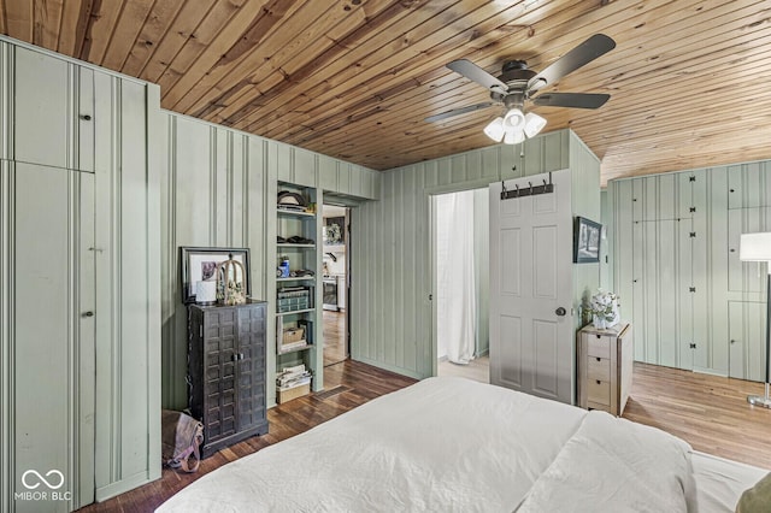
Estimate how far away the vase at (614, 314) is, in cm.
322.2
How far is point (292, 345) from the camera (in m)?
3.551
